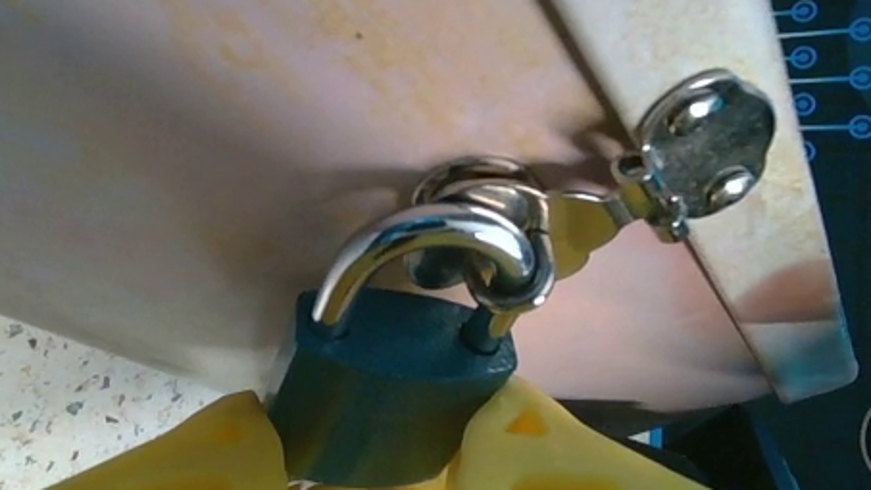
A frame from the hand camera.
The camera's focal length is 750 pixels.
the small teal metal padlock, width
Use a full sentence. Answer: Edge to edge, the small teal metal padlock spans 0.9 inches.
the depth at the small teal metal padlock? Use a full sentence. Answer: Measured from the camera, the small teal metal padlock is 3.0 inches away.
